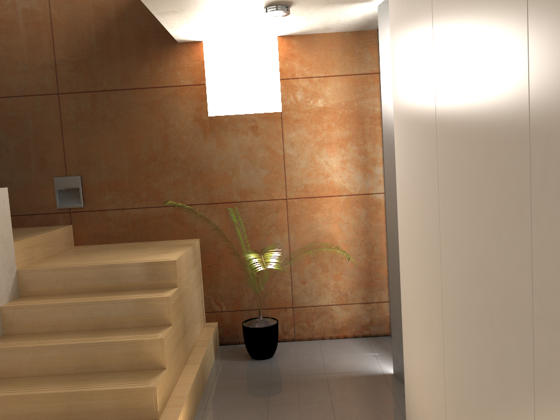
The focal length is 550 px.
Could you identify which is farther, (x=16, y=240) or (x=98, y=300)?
(x=16, y=240)

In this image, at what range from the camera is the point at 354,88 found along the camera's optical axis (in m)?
4.46

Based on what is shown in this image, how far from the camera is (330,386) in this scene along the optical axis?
3681mm

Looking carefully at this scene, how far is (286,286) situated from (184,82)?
188 cm

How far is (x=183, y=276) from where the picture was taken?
380cm

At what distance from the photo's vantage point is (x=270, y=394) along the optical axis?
362cm

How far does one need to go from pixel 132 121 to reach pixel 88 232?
100 cm

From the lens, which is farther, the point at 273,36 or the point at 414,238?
the point at 273,36

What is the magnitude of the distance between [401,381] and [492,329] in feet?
7.24

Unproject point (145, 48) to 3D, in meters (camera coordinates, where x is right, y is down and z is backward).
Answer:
(-1.08, -1.31, -4.44)

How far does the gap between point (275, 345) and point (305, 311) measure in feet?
1.58

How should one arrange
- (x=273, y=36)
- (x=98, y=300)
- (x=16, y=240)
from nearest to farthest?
(x=98, y=300) < (x=16, y=240) < (x=273, y=36)

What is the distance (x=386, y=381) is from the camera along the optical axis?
3.72 metres

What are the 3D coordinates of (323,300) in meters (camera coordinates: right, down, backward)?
(0.36, 0.76, -4.62)

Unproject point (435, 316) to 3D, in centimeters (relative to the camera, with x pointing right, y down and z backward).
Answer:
(65, 44, -228)

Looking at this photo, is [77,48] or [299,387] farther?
[77,48]

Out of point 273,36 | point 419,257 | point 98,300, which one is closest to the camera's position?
point 419,257

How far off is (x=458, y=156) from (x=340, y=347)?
9.45 ft

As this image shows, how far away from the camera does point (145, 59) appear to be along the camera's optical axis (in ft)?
14.6

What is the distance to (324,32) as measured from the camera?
4.40m

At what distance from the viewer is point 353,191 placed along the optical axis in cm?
453

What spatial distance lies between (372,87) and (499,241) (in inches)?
122

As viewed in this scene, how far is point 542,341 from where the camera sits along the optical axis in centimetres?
131
